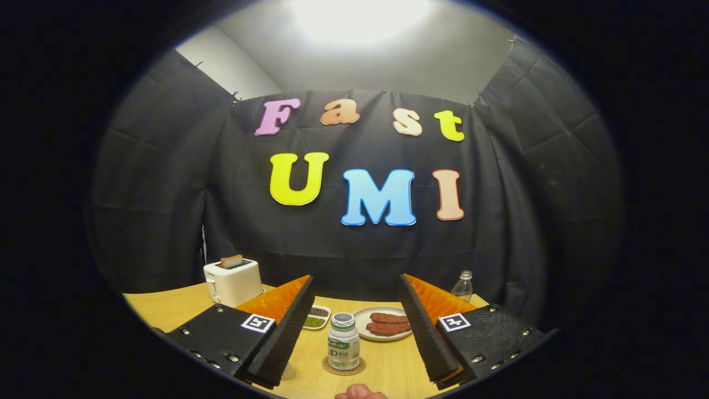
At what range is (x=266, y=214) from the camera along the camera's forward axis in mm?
803

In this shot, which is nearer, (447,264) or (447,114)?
(447,264)

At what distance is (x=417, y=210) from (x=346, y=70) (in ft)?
5.700

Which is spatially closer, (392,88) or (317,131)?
(317,131)

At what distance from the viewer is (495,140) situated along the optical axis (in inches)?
30.13

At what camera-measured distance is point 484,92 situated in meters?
0.742

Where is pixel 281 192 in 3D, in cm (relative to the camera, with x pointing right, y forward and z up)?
(-36.7, 82.1, 7.8)

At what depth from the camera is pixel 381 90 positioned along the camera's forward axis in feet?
3.039

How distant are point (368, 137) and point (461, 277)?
0.811m

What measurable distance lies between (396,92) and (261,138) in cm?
89.1

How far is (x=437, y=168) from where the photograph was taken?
84.5cm

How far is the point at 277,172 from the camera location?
2.740ft

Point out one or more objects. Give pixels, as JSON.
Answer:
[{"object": "coaster", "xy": [345, 372]}]

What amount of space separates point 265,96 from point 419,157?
1131 mm

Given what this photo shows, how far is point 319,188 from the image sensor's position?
82.5cm

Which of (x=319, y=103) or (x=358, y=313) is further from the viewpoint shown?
(x=319, y=103)

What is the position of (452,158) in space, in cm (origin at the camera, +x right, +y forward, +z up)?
(51.2, 85.6, 29.6)

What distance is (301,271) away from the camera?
2.520ft
